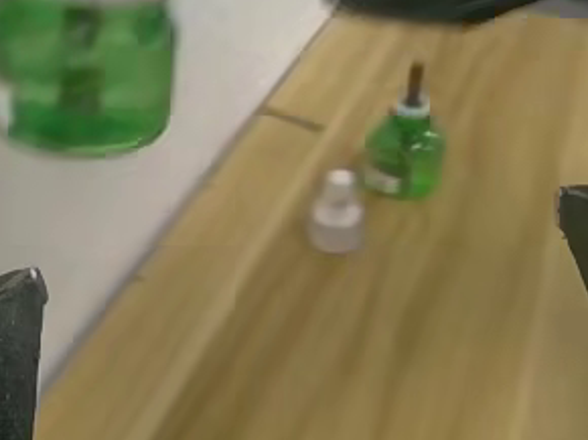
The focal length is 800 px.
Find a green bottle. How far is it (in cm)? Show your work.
Location: (404, 151)
Edges: (375, 128), (440, 134)
Apparent size = sqrt((440 - 375)^2 + (134 - 128)^2) = 65 px
True size ≈ 3.5 cm
Distance = focal length * true size / apparent size = 800 * 3.5 / 65 = 43.1 cm
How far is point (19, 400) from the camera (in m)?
0.092
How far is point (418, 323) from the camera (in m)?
0.368
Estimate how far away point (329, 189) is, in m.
0.404
